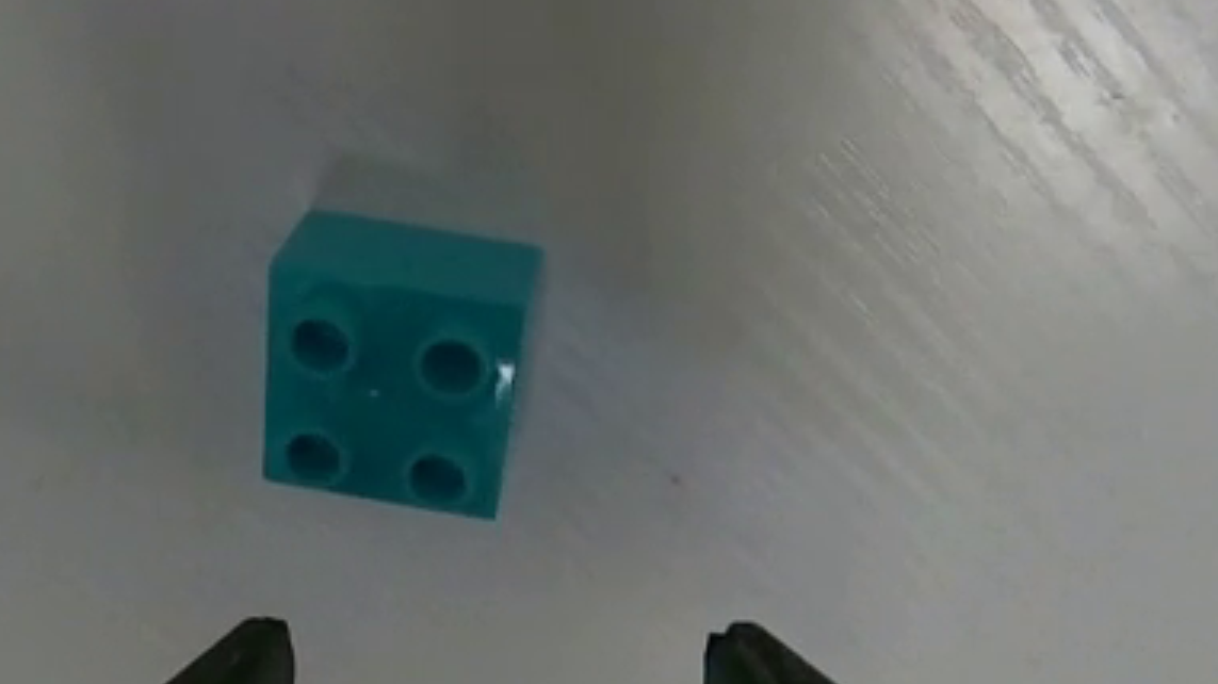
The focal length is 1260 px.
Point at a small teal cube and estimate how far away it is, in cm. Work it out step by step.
Position in the image: (401, 321)
Edge pixels: (367, 496), (414, 225)
Span in the image = √((414 - 367)² + (496 - 225)²) = 275 px
Actual span ≈ 3.5 cm
Distance from the camera = focal length · actual span / span in the image = 1260 · 3.5 / 275 = 16.0 cm
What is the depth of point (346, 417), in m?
0.157
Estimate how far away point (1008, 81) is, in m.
0.147
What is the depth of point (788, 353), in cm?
16.7
